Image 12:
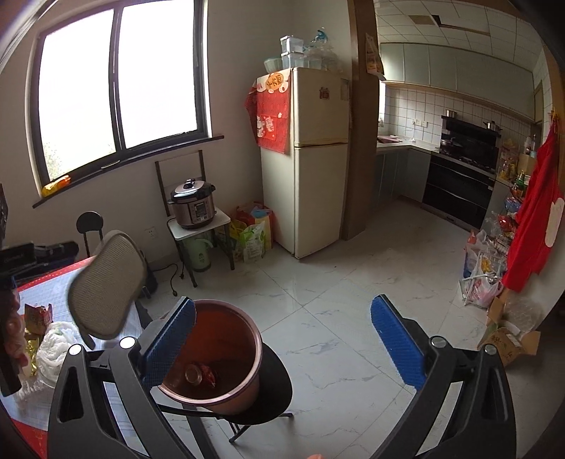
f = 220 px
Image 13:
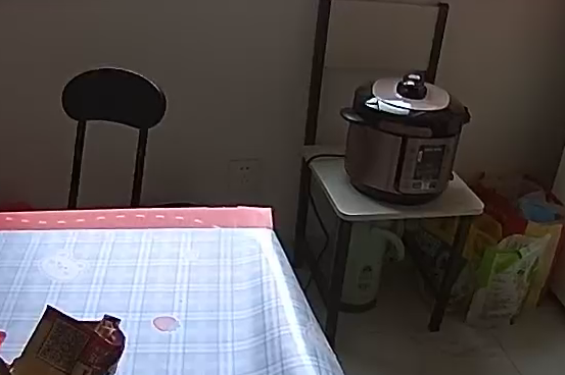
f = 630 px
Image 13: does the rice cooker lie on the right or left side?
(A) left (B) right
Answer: B
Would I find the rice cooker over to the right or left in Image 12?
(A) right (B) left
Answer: B
